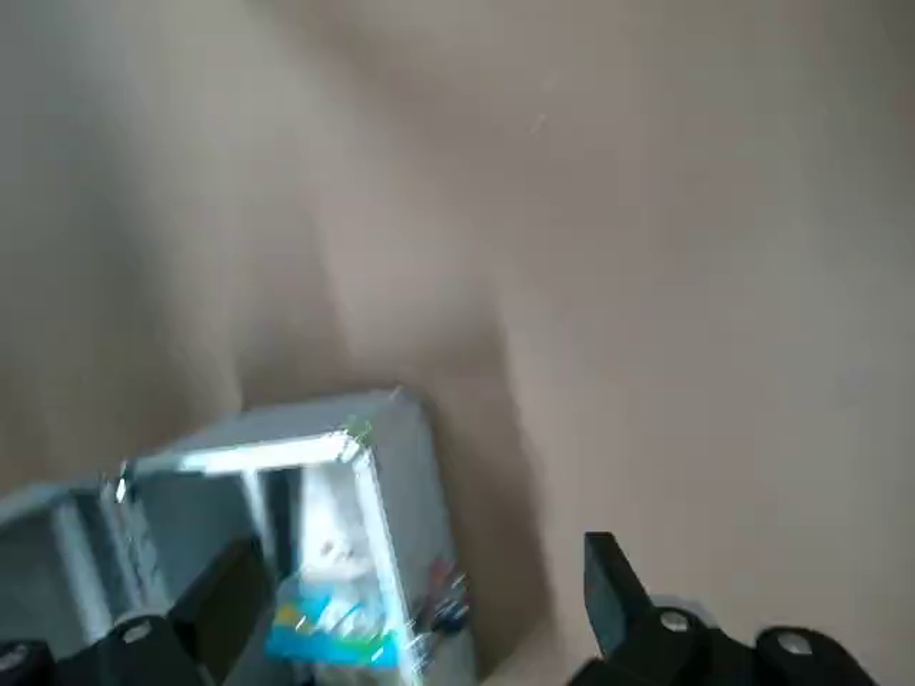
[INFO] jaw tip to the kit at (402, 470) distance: 18 cm.
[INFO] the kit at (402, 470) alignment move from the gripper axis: Left 3 cm / down 4 cm.
